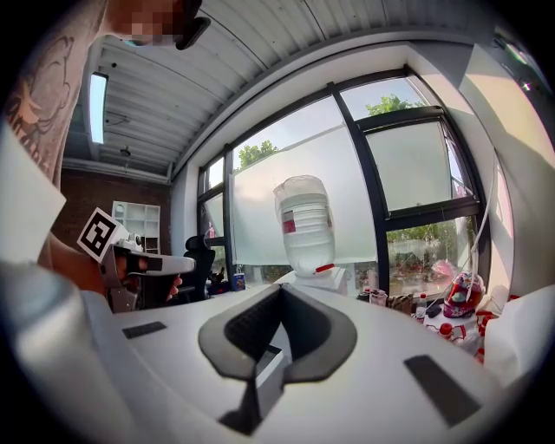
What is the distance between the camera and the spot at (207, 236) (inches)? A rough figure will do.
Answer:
82 inches or so.
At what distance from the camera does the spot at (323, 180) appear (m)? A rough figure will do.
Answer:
It's 1.11 metres away.
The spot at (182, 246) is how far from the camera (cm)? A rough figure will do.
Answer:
About 198 centimetres.
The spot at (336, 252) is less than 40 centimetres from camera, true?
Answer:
No
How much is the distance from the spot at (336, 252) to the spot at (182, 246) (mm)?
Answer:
Looks like 2393 millimetres.
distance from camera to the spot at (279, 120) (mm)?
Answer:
The spot at (279, 120) sits about 1411 millimetres away.
